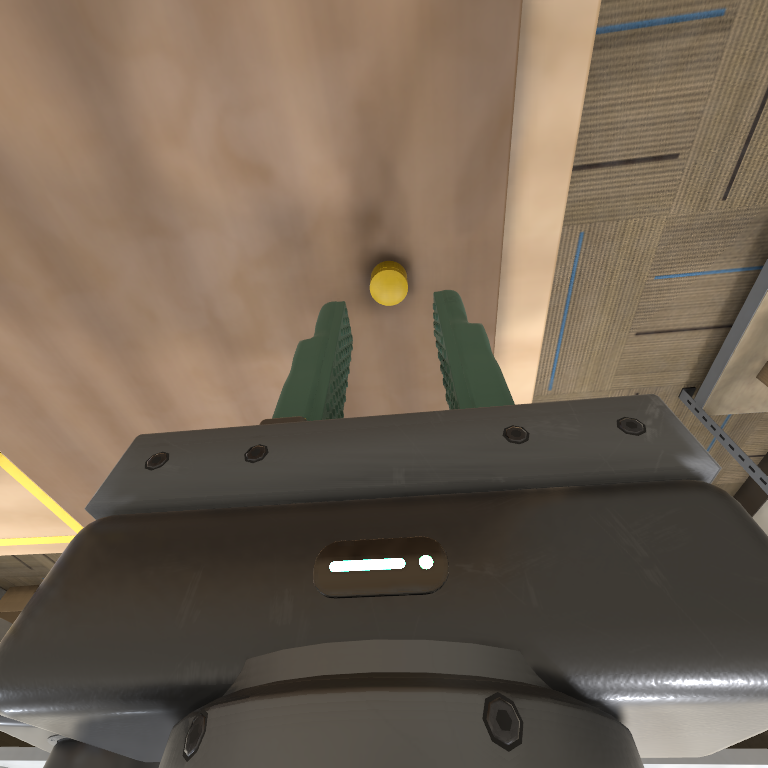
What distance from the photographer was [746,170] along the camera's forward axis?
0.841m

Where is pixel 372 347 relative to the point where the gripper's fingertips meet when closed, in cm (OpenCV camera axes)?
(-1.0, 0.8, 5.2)

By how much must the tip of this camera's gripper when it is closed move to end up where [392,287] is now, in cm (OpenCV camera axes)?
(0.1, -1.6, 1.4)

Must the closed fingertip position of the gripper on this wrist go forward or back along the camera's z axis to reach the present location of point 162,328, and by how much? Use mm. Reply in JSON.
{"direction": "forward", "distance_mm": 46}

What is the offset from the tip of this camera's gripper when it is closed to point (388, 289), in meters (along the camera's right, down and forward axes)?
(-0.001, -0.016, 0.015)

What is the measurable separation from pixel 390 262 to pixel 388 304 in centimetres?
2.0

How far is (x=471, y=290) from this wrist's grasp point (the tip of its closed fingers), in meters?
0.054

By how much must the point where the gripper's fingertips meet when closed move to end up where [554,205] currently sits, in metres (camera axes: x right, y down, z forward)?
(0.075, -0.054, 0.012)

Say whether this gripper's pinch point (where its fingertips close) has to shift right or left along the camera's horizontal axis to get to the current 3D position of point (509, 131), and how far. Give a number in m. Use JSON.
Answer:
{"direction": "right", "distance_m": 0.046}

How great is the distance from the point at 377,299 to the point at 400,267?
1.9cm

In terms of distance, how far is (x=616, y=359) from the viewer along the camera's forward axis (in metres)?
1.160

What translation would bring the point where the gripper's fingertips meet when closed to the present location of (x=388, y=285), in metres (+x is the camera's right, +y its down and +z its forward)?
(-0.001, -0.017, 0.014)

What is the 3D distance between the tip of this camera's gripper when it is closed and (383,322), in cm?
4.2

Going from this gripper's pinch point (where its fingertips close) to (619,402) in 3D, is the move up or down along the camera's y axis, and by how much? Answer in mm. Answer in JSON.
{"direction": "down", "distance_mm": 32}

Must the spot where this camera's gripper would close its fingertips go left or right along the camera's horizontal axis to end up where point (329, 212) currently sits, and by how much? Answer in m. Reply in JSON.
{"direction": "left", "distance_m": 0.028}

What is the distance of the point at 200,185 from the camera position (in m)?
0.163

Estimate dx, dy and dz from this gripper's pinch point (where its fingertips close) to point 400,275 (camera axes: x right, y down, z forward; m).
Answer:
(0.004, -0.021, 0.012)

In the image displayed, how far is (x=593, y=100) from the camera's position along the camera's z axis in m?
0.769

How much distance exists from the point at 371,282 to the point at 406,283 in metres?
0.016

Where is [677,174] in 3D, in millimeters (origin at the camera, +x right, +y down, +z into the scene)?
(660, -471, 848)
